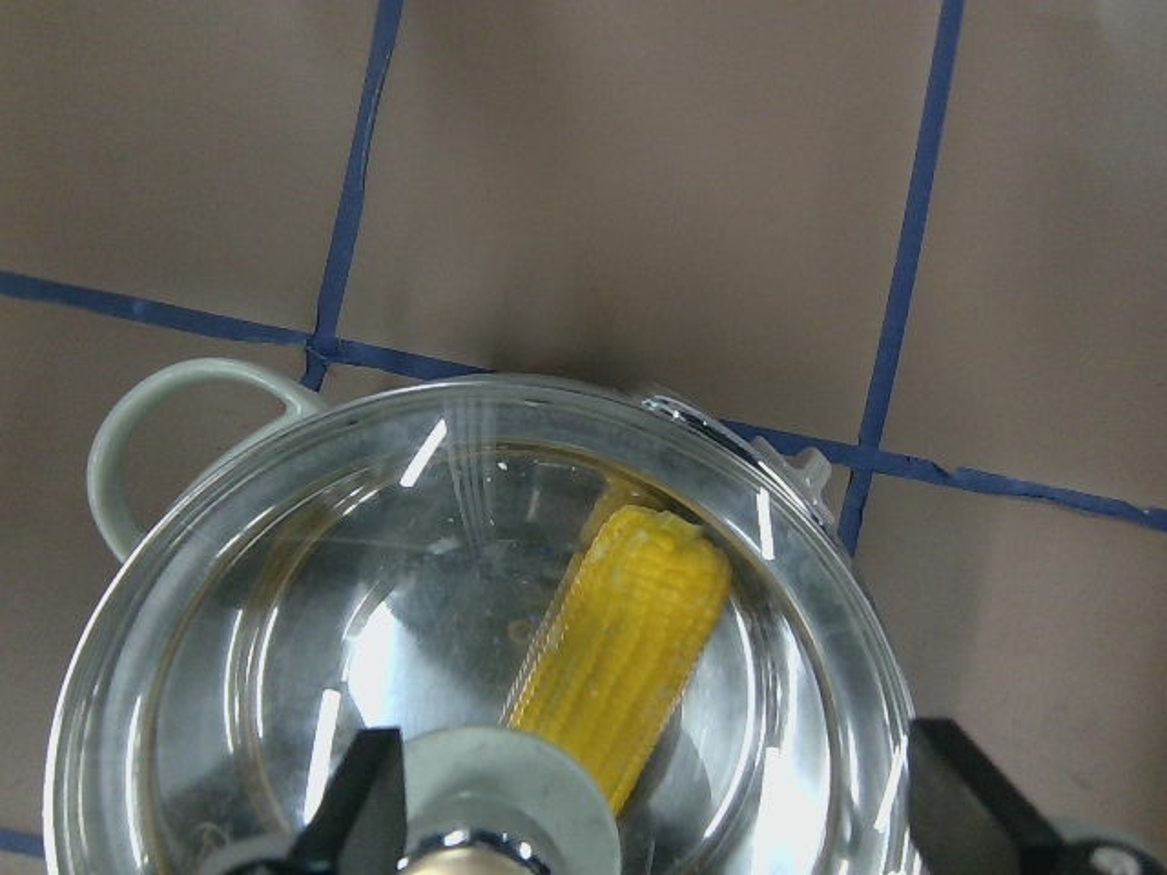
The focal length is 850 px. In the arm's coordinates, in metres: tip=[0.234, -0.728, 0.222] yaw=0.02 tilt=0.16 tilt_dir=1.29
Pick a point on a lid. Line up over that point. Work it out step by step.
Lid: at (329, 618)
Where the gripper would land: (609, 627)
Offset right in the picture ≈ -0.105 m
Offset up in the picture ≈ 0.000 m
Picture right, in the arm's axes = (cos(yaw), sin(yaw)) = (cos(0.02), sin(0.02)) = (1.000, 0.020)
Picture up, in the arm's axes = (-sin(yaw), cos(yaw)) = (-0.020, 1.000)
Move = offset right · picture right + offset up · picture up = -0.105 · (1.000, 0.020) + 0.000 · (-0.020, 1.000) = (-0.105, -0.002) m
Target = tip + move = (0.234, -0.728) + (-0.105, -0.002) = (0.129, -0.730) m
Length of the move = √((-0.105)² + (-0.002)²) = 0.105 m
Lined up before the move (within 0.02 m)? 0.105 ≥ 0.02, so no
